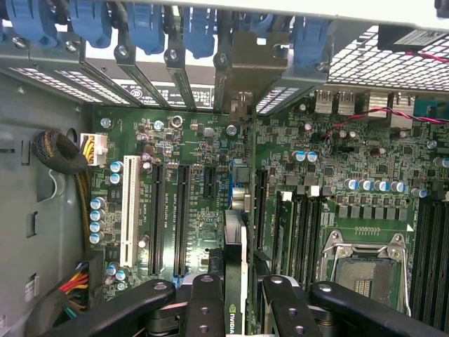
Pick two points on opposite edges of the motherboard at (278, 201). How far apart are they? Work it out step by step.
Physical size ≈ 27.2 cm
Opposite edges: (92, 193), (418, 208)
Apparent size = sqrt((418 - 92)^2 + (208 - 193)^2) = 326 px
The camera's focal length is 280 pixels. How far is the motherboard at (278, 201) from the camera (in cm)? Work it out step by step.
Depth = focal length * physical size / apparent size = 280 * 27.2 / 326 = 23.4 cm
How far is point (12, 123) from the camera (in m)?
0.142
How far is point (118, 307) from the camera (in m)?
0.084
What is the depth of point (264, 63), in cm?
10.4
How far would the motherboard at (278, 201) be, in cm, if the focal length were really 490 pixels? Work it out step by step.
Depth = focal length * physical size / apparent size = 490 * 27.2 / 326 = 40.9 cm
